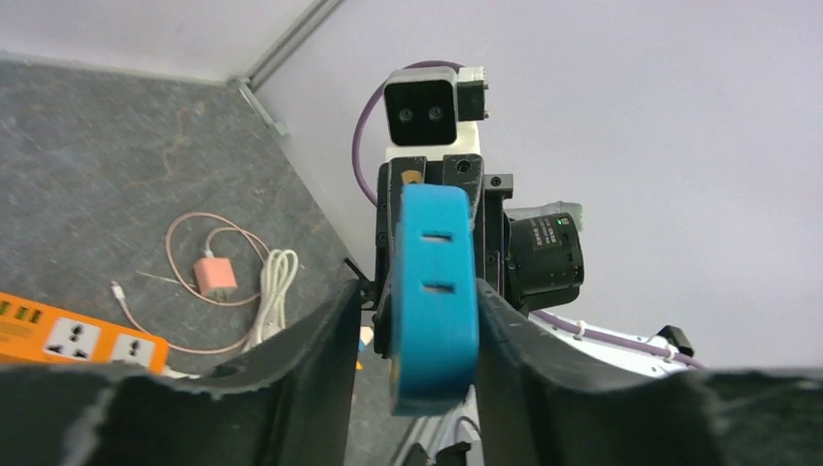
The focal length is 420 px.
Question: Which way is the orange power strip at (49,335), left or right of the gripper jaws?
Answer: Left

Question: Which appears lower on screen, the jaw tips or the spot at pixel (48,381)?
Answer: The spot at pixel (48,381)

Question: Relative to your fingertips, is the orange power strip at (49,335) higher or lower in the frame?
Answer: Lower

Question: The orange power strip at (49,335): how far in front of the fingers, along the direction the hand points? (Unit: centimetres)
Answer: 8.1 cm

